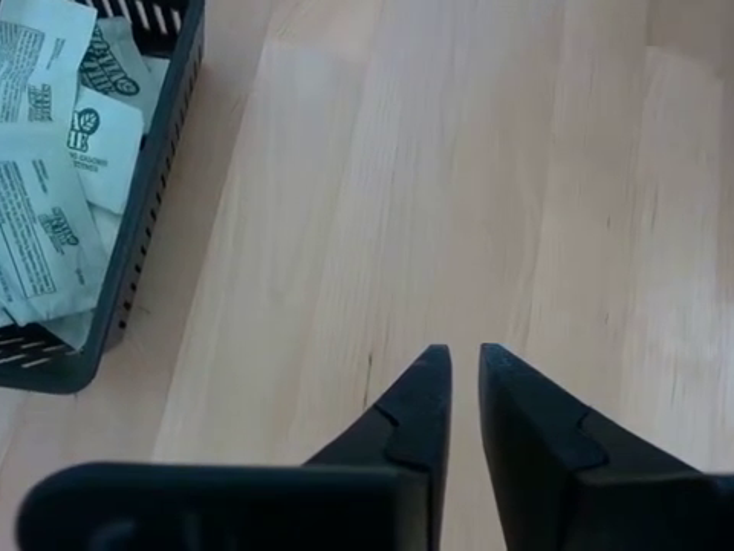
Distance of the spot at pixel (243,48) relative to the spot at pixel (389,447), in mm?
210
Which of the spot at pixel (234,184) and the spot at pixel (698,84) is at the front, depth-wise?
spot at pixel (234,184)
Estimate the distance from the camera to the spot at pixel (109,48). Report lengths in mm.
191
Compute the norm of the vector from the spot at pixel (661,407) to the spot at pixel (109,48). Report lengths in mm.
272
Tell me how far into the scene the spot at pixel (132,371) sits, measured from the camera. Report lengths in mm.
191
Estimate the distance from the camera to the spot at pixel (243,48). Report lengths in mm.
223
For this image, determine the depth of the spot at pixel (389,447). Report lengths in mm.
62
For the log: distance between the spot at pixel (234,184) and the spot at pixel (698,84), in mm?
244
